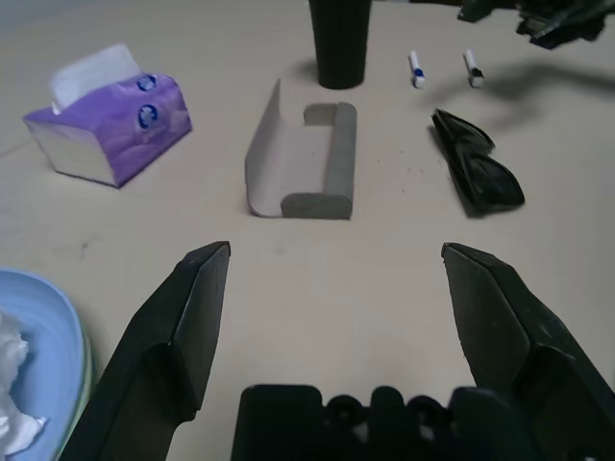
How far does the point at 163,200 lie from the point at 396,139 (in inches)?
9.08

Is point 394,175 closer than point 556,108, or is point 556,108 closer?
point 394,175

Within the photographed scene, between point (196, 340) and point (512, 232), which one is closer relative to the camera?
point (196, 340)

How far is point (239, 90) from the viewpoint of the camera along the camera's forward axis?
0.491 metres

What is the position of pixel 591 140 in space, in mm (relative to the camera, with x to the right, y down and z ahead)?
(264, -84, 344)

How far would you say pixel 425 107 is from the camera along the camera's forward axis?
0.419 m

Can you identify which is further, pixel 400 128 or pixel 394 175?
pixel 400 128

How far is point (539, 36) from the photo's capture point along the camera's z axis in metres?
0.343

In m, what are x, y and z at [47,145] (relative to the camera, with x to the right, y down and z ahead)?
(-0.248, -0.082, 0.356)

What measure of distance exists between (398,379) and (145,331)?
0.159 meters

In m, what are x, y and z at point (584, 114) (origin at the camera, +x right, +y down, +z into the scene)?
(0.283, -0.118, 0.378)

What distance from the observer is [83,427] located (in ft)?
0.203

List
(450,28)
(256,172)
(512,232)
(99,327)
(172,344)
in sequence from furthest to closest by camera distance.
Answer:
(450,28) > (256,172) > (512,232) > (99,327) > (172,344)

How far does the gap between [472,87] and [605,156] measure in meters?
0.171

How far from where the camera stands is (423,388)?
197mm

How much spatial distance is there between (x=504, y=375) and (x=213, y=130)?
39.7 cm

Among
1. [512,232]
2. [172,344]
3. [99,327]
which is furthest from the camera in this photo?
[512,232]

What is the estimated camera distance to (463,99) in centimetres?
42.6

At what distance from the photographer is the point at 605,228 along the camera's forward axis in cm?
26.5

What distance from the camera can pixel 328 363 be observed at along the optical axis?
212mm

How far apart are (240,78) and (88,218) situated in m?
0.299

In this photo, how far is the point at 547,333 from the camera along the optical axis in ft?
0.251

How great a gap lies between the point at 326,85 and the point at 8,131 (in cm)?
39.8
